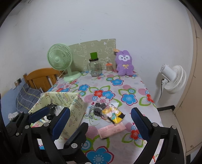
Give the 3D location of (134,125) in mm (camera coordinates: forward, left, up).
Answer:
(238, -125, -139)

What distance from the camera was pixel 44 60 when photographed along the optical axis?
2.363 ft

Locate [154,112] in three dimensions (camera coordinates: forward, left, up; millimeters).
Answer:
(254, -230, -112)

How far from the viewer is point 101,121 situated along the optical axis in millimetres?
272

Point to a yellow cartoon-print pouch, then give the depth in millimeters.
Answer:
(113, 113), 252 millimeters

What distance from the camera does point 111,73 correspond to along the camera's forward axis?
2.084 feet

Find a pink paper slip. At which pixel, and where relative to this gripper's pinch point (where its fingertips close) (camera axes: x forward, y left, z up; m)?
(112,130), offset (0.100, -0.040, -0.109)

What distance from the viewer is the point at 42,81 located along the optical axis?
86.0 centimetres

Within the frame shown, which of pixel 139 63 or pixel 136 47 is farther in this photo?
pixel 139 63

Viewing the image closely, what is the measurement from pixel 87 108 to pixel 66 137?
0.17 meters

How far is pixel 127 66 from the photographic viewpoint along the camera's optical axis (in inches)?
21.02

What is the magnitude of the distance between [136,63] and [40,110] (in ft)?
2.42

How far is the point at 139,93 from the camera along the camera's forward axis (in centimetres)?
37.7

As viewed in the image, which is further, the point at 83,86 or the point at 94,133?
the point at 83,86

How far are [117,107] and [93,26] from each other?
636mm

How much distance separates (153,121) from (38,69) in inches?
47.50

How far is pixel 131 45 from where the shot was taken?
560 mm

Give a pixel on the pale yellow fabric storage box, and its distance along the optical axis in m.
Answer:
(76,108), 0.246 m

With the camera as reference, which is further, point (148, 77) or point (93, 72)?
point (148, 77)

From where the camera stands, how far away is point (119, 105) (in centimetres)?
32.9

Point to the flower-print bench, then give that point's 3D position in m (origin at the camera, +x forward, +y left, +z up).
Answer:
[130,88], at (0.423, -0.171, -0.011)
